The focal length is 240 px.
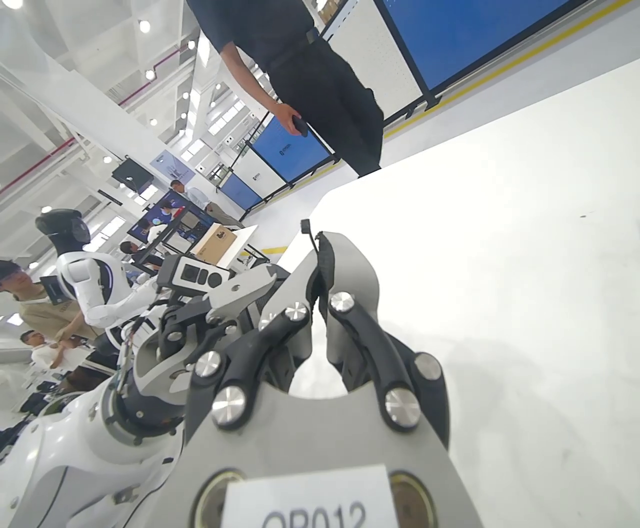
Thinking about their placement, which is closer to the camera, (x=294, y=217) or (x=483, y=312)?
(x=483, y=312)

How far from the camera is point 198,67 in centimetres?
439.3

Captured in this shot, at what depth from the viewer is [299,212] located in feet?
9.267

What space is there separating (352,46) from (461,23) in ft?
2.757

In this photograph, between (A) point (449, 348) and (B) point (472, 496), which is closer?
(B) point (472, 496)

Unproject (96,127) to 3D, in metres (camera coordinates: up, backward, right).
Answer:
(1.883, -3.304, -3.438)

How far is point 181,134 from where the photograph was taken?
4.935 meters

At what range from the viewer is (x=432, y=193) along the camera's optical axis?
349 mm

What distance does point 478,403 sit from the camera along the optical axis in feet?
0.542

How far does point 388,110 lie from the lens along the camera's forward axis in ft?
7.412

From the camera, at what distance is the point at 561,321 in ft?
0.530

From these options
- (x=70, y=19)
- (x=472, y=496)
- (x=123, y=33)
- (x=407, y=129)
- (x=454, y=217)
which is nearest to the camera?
(x=472, y=496)

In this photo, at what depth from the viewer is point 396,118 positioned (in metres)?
2.280

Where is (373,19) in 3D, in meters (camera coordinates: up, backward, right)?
(1.837, -1.764, 0.383)

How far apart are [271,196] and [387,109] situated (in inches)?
114.42

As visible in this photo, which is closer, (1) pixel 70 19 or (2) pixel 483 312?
(2) pixel 483 312

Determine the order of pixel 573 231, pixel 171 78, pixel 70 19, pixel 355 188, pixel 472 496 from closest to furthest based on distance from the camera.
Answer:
pixel 472 496 → pixel 573 231 → pixel 355 188 → pixel 70 19 → pixel 171 78

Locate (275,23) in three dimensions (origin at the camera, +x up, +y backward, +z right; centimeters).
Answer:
(92.6, -90.1, -20.0)

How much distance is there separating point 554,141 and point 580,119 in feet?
0.102

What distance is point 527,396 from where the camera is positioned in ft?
0.492

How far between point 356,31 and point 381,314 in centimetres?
251.1

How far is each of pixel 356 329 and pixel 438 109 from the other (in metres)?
2.358

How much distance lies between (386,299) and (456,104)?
2.065m
